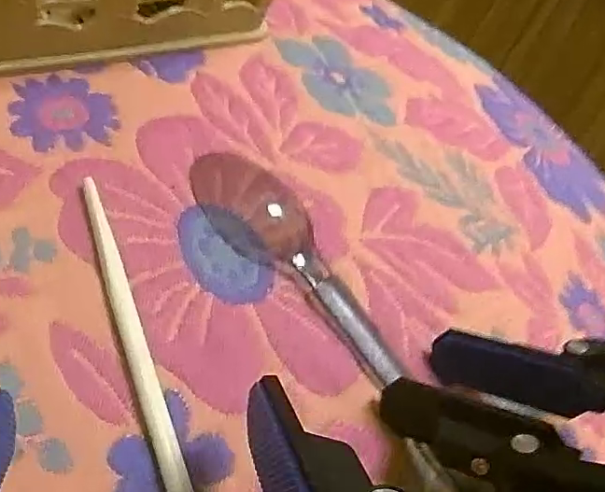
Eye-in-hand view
Of point (81, 248) and point (448, 378), the one in front from the camera's view is point (81, 248).
The range from the camera to point (568, 89) is 37 inches.
Comparing point (91, 366) with point (63, 83), the object at greater depth is point (63, 83).
The distance between the lens and point (232, 454) is 6 inches.
The distance between the lens and point (375, 195) is 9 inches.
The distance of point (375, 195) from point (81, 248) is about 5 inches.
